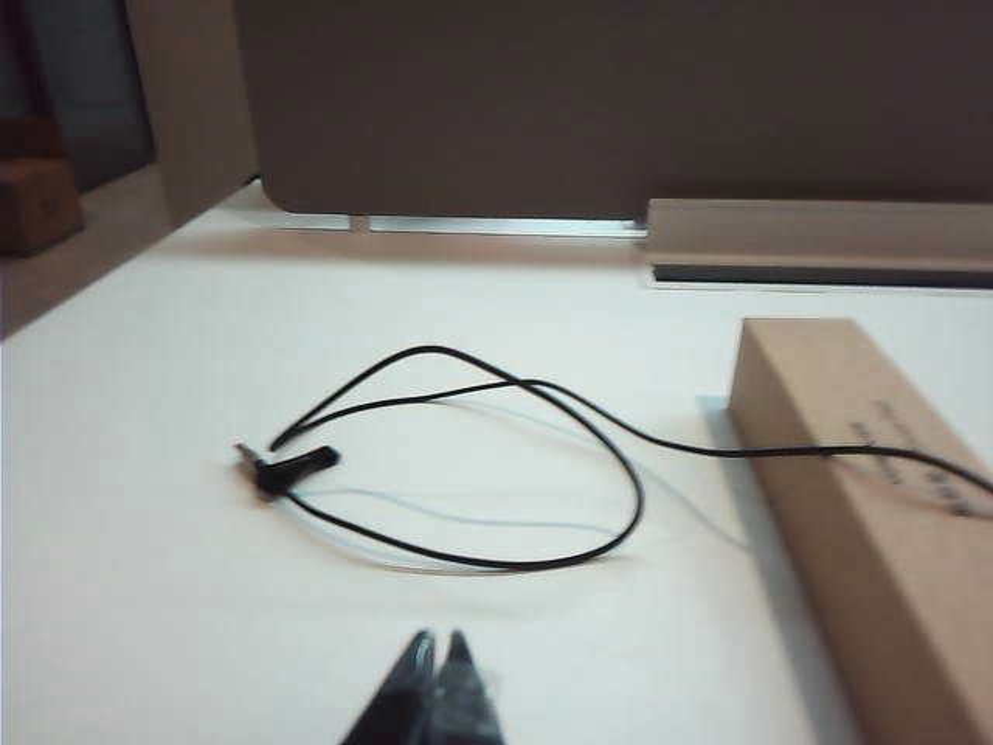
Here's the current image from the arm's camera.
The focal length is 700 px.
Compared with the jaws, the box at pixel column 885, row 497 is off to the right.
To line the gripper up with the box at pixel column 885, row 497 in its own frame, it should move 15.5 cm right and 9.7 cm down.
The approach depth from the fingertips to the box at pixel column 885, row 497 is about 15.6 cm.
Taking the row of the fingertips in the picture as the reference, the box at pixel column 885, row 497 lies above it.
